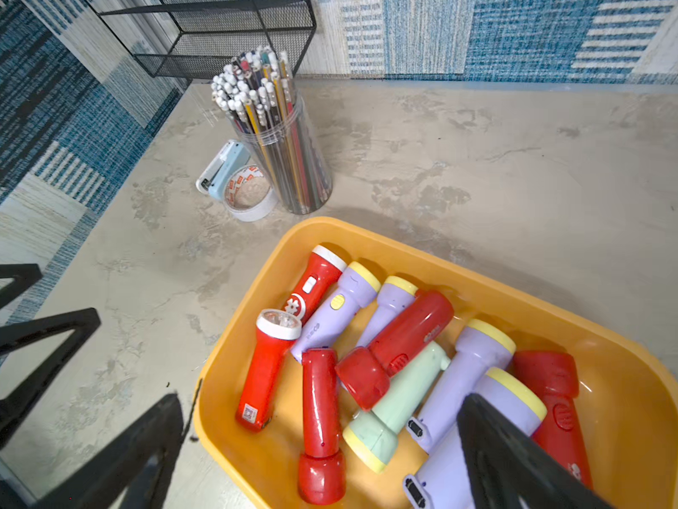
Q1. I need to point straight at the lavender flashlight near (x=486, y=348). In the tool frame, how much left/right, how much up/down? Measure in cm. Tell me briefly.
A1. Move 15 cm to the right and 11 cm down.

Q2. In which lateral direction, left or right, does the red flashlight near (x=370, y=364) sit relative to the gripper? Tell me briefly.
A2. I'm going with right.

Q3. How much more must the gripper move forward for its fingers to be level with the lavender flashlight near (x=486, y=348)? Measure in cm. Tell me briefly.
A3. About 14 cm, forward only.

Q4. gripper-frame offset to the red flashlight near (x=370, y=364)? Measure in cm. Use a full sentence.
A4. It's 4 cm to the right, 11 cm down and 12 cm forward.

